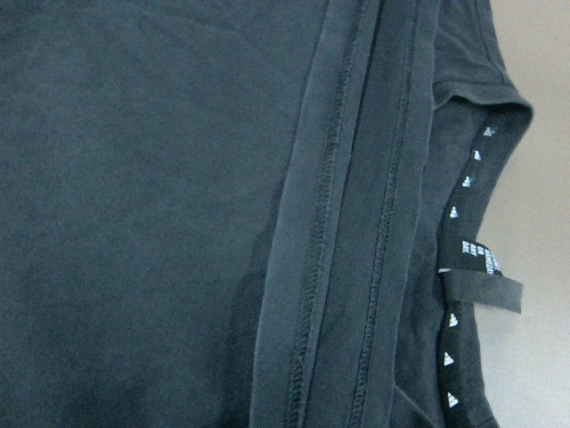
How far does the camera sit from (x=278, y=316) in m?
0.189

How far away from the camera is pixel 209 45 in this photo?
0.767ft

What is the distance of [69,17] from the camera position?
0.720 ft

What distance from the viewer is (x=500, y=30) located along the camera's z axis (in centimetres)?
29.5

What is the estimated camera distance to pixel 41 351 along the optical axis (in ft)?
0.547

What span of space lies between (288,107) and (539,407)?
0.220m

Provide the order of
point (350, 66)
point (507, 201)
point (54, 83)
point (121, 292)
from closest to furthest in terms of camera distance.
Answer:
point (121, 292), point (54, 83), point (350, 66), point (507, 201)

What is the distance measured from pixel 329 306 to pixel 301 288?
16 millimetres

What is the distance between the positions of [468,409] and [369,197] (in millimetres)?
120

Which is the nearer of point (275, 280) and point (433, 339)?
point (275, 280)

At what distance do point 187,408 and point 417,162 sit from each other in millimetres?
166

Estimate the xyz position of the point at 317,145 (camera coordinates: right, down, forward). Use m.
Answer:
(0.017, -0.036, 0.220)

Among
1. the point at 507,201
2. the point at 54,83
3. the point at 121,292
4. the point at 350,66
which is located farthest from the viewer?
the point at 507,201

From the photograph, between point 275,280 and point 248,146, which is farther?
point 248,146

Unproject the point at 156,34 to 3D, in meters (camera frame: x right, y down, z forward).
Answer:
(-0.072, -0.099, 0.228)

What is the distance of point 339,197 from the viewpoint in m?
0.211

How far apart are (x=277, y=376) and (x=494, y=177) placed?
0.179 m

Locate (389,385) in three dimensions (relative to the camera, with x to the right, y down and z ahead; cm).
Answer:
(4.7, 7.8, 18.5)

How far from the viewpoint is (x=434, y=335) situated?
222 millimetres

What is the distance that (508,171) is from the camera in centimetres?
26.9

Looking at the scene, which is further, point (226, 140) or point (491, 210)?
point (491, 210)

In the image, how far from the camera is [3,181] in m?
0.184

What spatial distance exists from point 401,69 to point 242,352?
179 mm
